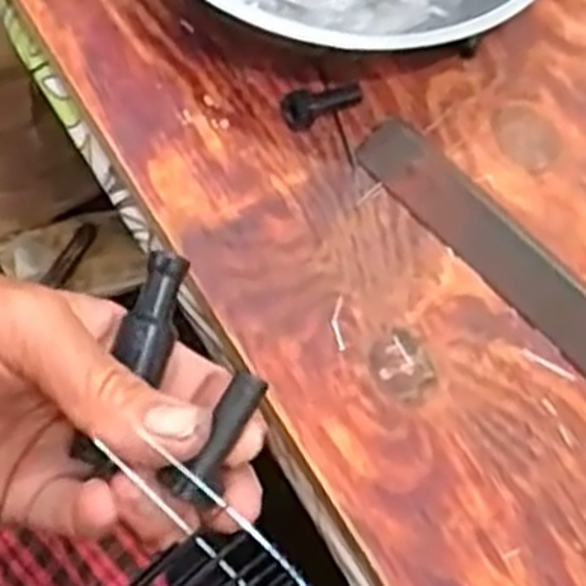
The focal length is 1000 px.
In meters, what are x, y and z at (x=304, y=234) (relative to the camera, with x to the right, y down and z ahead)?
(0.005, -0.026, 0.449)

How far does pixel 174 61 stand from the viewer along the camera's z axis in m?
0.475

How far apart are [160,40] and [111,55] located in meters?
0.026

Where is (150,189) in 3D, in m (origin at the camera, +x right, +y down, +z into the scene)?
(-0.065, -0.047, 0.448)

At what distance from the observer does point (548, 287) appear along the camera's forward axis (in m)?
0.444

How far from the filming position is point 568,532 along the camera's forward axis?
414 millimetres

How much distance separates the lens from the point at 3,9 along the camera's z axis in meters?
0.514

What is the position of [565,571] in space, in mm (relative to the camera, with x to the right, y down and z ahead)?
(105, 107, 407)

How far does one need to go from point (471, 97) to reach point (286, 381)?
18.2cm

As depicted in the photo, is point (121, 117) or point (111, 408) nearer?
point (111, 408)

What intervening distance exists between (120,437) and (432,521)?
18.1 centimetres

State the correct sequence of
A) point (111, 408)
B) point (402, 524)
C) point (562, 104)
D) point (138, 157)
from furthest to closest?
point (562, 104)
point (138, 157)
point (402, 524)
point (111, 408)

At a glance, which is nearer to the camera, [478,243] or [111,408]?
[111,408]

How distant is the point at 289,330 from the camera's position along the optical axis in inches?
16.91

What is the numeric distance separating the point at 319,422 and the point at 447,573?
7.5 centimetres

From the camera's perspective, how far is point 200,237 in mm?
440

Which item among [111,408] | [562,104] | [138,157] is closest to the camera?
[111,408]

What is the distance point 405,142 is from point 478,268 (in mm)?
66

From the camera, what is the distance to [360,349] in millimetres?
431

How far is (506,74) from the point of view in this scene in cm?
51.0

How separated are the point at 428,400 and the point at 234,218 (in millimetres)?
115

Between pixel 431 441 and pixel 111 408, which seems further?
pixel 431 441

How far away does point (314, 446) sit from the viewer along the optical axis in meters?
0.409
